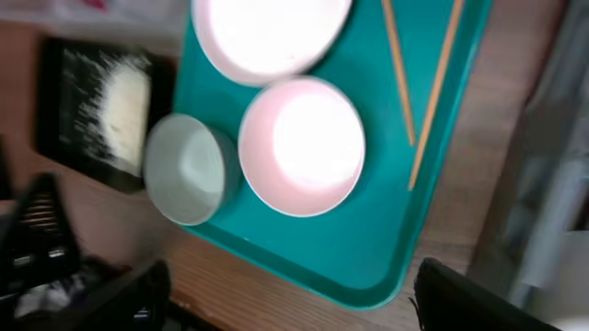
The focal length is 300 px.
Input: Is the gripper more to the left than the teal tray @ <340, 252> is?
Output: yes
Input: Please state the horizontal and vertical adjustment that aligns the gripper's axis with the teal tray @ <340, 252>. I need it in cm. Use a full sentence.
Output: To line the gripper up with the teal tray @ <340, 252> in its own frame, it should move 4.8 cm right and 13.3 cm down.
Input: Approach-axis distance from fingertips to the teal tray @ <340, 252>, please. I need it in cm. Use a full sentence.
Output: Only counting the approach direction, the teal tray @ <340, 252> is forward of the fingertip plane by 16.4 cm.
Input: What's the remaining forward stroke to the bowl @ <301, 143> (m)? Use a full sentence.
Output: The forward distance from the fingertips along the tool axis to the bowl @ <301, 143> is 0.210 m.
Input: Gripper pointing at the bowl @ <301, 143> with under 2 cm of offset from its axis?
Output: no
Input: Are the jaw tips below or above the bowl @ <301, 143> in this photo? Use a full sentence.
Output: The jaw tips appear below the bowl @ <301, 143> in the photo.
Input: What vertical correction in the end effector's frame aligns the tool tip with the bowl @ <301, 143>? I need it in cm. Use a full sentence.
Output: The gripper's vertical error to the bowl @ <301, 143>, expressed in its own frame, is 3.5 cm down.
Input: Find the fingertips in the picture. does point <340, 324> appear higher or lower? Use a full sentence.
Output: In the picture, point <340, 324> appears lower than the fingertips.
